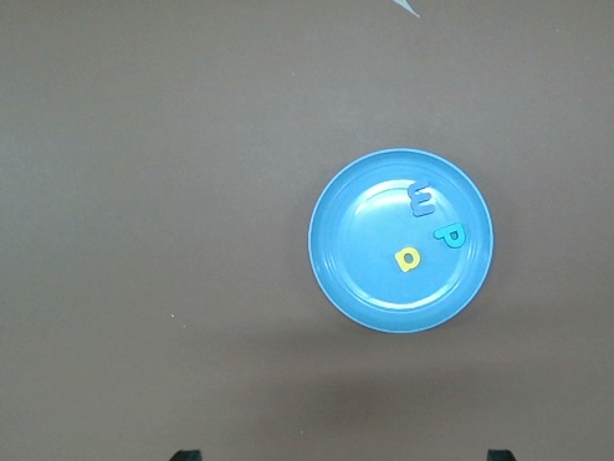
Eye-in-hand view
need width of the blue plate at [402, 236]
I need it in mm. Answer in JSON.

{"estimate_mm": 197}

